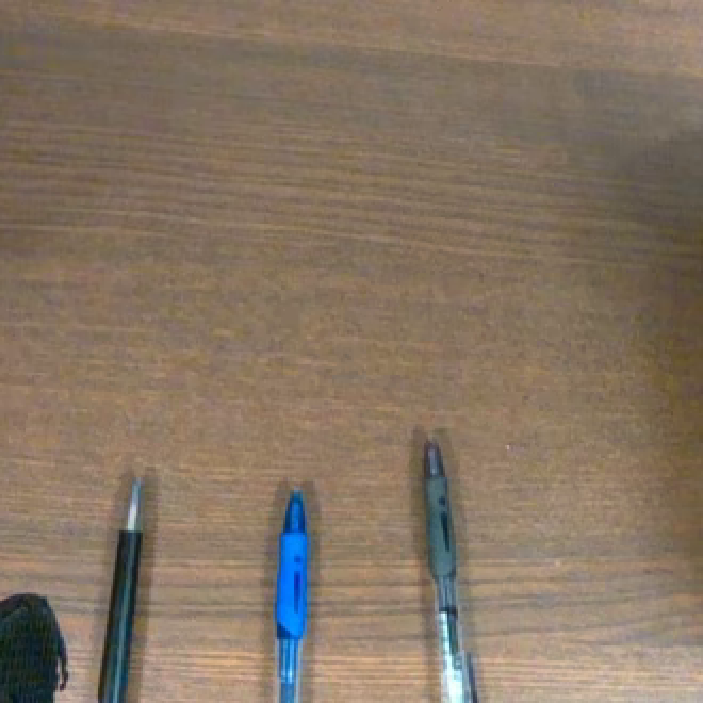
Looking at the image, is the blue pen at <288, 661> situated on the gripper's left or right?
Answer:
Left.
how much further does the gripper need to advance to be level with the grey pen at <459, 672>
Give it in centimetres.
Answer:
About 12.8 centimetres.
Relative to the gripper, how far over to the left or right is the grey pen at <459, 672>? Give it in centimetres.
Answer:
Right 2.3 centimetres.
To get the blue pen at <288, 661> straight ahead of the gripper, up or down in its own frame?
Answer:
Down.
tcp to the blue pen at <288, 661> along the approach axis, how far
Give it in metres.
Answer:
About 0.125 metres.
